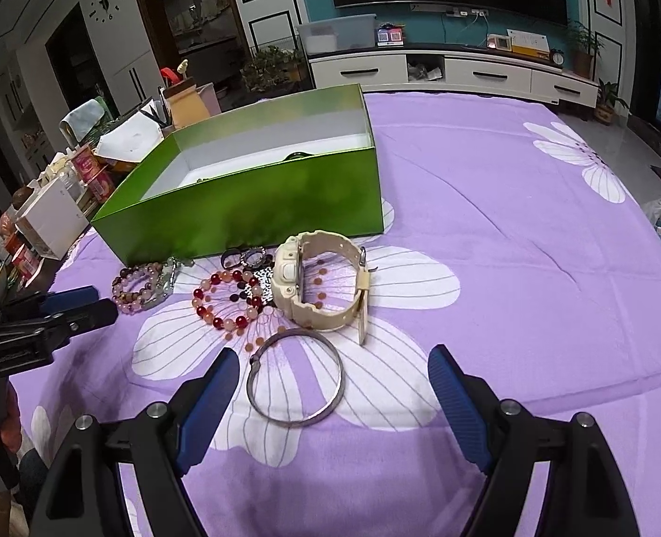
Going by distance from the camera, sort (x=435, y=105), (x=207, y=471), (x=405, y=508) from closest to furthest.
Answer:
(x=405, y=508) < (x=207, y=471) < (x=435, y=105)

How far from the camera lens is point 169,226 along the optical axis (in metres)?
0.217

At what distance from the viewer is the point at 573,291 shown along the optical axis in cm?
15.1

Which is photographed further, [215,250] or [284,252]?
[215,250]

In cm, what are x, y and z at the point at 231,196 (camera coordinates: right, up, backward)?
(-7.1, 5.2, -19.5)

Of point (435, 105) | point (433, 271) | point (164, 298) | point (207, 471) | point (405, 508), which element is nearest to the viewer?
point (405, 508)

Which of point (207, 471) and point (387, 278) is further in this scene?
point (387, 278)

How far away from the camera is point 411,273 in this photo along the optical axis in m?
0.191

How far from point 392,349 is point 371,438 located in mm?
52

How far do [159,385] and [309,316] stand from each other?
0.405 feet

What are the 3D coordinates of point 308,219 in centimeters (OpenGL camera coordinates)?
(-1.6, 3.7, -21.2)

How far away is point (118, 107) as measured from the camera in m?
2.031

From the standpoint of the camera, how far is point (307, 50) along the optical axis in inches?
56.05

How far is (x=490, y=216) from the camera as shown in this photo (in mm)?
214

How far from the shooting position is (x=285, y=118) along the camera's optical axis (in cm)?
33.5

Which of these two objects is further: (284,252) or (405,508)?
(284,252)

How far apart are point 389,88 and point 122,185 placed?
1.747m

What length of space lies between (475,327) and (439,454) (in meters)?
0.078

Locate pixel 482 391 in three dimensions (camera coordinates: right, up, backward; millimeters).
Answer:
(49, -40, -78)

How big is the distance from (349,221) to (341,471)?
0.166 metres

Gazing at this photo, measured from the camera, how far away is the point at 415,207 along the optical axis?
0.774 feet

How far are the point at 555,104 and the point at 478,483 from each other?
2.204 meters

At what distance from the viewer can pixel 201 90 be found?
0.482m
